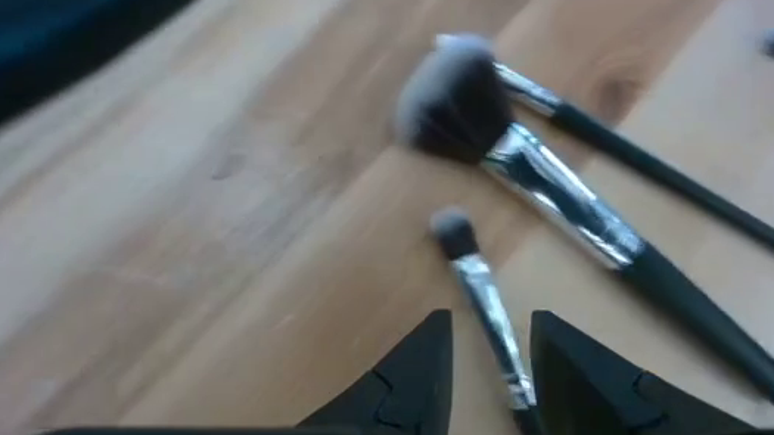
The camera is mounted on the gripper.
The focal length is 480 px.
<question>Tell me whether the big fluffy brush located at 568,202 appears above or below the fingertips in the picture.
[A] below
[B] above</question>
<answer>[B]</answer>
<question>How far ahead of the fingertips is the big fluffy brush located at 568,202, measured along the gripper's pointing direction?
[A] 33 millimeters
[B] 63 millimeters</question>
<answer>[A]</answer>
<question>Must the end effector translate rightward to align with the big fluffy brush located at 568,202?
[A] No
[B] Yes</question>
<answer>[B]</answer>
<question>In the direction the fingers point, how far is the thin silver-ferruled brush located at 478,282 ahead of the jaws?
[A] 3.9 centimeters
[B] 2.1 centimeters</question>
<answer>[B]</answer>
